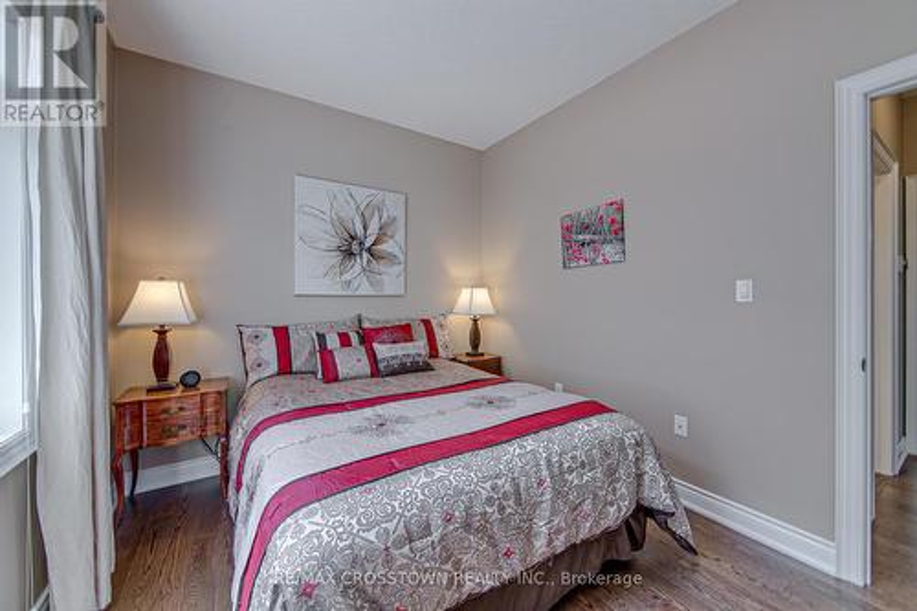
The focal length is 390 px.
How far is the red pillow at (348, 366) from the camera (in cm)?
246.3
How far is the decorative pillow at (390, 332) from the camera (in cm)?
278.9
